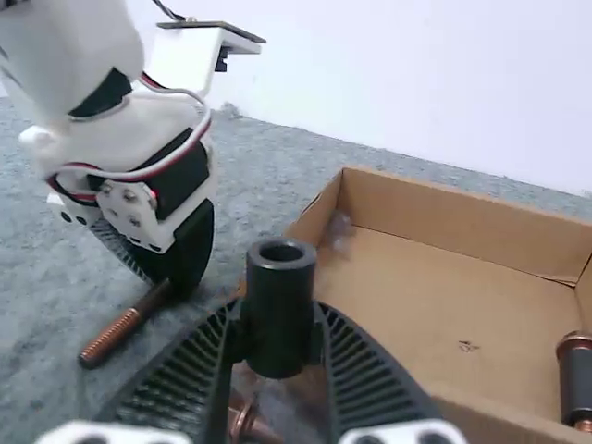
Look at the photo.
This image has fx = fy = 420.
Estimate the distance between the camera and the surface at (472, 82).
39.1cm.
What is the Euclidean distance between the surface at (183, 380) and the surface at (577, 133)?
39.9cm.
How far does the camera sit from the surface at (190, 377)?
8.7cm.
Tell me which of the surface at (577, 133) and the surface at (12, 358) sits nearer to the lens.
The surface at (12, 358).
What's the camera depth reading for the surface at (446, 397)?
12.7cm.
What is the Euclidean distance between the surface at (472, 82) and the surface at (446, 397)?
34.1cm.
